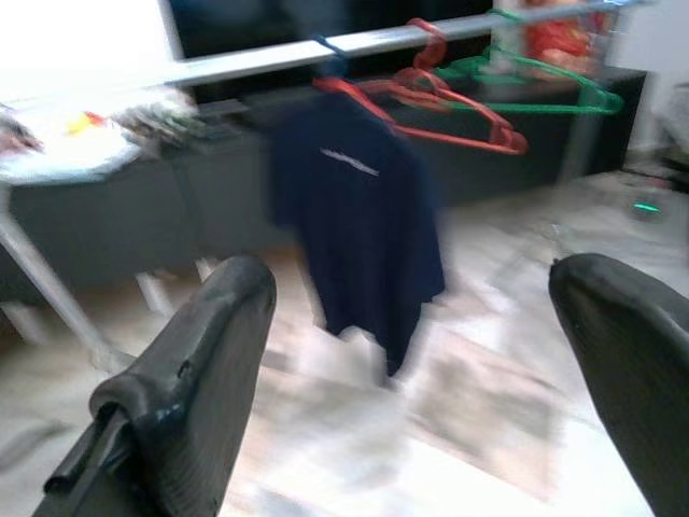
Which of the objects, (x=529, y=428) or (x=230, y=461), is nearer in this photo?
(x=230, y=461)

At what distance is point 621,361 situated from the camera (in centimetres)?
7.7

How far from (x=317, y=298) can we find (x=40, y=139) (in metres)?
1.03

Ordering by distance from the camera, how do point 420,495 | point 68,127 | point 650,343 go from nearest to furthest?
point 650,343 < point 420,495 < point 68,127

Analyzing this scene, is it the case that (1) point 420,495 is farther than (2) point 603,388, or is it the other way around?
(1) point 420,495

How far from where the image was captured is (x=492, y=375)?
1.11 m

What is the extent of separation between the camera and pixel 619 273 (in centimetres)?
8.2

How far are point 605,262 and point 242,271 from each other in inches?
2.86

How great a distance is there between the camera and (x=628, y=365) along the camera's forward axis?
7.5cm

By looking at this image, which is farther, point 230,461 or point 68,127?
point 68,127

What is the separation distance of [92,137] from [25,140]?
210mm

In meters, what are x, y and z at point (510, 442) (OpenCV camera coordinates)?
(0.365, 0.416, 0.954)

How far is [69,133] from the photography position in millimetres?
1333

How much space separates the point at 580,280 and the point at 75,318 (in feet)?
3.09

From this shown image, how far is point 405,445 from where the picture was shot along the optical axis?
96.7 centimetres

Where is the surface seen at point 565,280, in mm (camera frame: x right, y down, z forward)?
(46, 6, 91)

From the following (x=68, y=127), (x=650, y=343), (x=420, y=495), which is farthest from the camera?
(x=68, y=127)

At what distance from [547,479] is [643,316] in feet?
3.27

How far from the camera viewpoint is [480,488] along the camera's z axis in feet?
2.88

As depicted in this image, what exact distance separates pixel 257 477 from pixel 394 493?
0.29 m

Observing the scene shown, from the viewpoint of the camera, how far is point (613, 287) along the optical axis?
8.0 cm

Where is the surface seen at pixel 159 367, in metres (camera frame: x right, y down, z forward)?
(-0.026, 0.016, 0.060)

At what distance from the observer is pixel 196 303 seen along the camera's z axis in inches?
2.96
